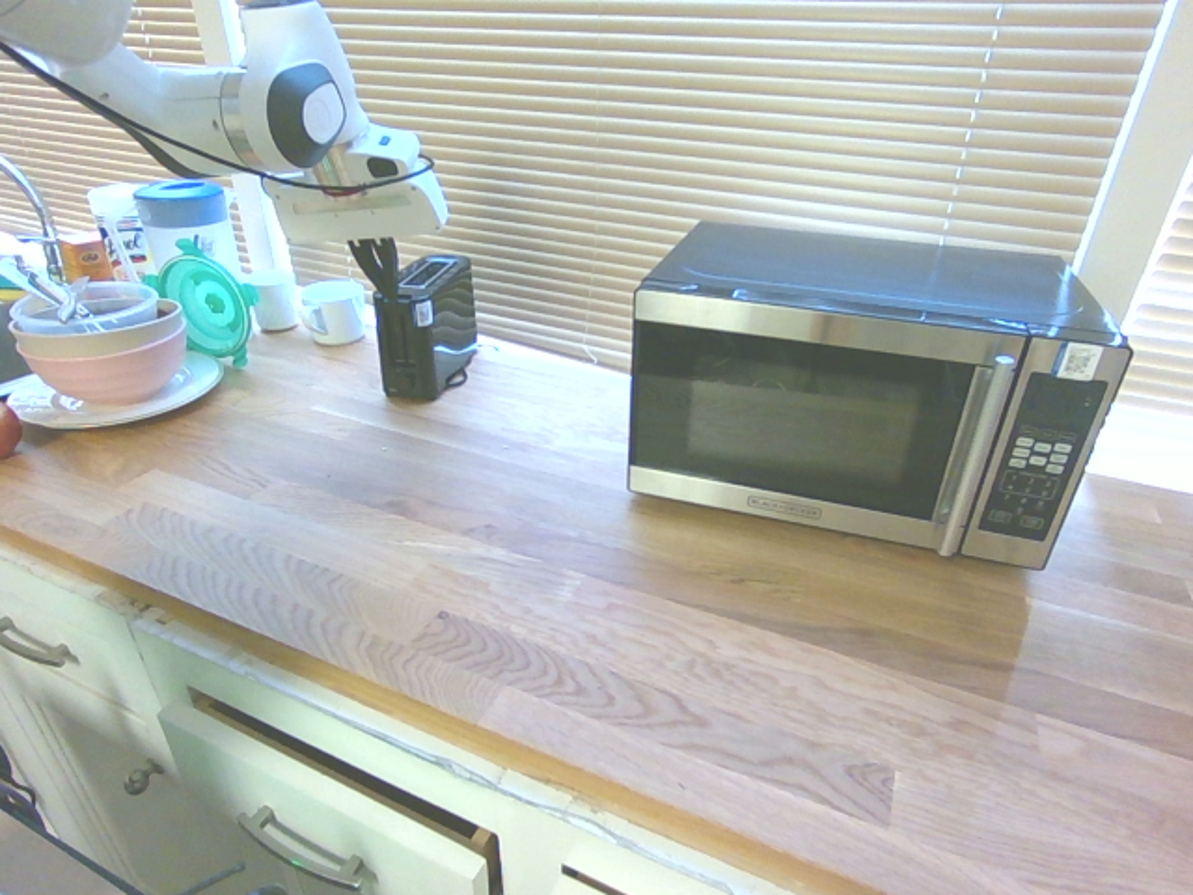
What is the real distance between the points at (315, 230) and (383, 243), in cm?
7.7
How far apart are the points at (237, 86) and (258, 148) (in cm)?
5.1
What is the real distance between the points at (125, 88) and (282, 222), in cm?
24.3
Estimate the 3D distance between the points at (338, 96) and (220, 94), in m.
0.105
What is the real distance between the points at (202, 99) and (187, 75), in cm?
3.4
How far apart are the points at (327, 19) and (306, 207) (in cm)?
20.8
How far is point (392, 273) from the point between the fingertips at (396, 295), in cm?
4.4
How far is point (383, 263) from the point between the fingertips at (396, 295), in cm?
5.7
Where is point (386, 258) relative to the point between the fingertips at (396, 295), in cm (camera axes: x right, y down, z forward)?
0.4, -3.4, -5.5
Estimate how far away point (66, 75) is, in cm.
55.0
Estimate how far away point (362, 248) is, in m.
0.887
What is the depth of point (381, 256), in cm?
89.3
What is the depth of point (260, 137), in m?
0.657
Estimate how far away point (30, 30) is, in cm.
45.3
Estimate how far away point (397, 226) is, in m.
0.852
